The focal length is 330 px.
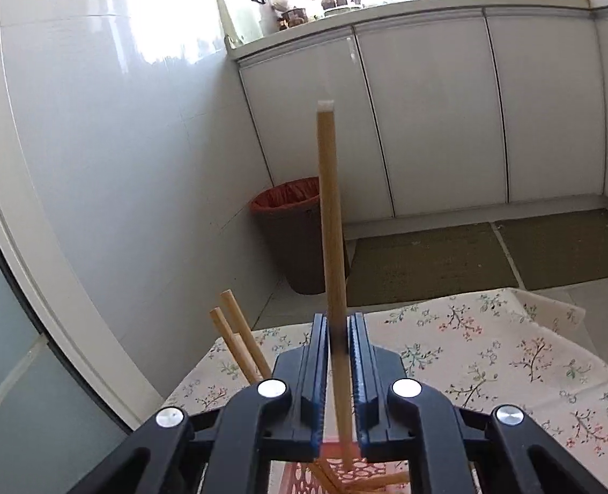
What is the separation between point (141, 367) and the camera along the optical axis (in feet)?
1.80

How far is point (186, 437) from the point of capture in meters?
0.07

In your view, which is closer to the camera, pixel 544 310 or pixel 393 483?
pixel 393 483

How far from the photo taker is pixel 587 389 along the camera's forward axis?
8.96 inches

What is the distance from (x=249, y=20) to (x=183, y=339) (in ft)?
3.62

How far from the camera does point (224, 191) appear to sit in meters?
0.89

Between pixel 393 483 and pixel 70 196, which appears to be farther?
pixel 70 196

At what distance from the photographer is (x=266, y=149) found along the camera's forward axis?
110.7cm

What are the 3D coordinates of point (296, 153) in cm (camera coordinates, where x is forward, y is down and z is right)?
(108.6, -31.3, -2.9)

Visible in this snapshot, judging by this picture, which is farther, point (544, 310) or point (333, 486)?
point (544, 310)

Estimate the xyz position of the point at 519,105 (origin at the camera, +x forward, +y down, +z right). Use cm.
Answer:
(78.4, -43.7, 64.6)

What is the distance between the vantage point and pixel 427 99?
0.87 meters

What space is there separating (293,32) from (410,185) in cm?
62.3

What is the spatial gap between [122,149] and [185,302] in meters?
0.35

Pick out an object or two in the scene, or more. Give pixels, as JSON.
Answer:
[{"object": "pale wooden chopstick", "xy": [332, 233]}]

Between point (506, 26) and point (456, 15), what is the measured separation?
0.523 ft

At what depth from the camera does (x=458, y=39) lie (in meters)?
0.75

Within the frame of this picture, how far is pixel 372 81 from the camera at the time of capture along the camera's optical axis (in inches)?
35.12
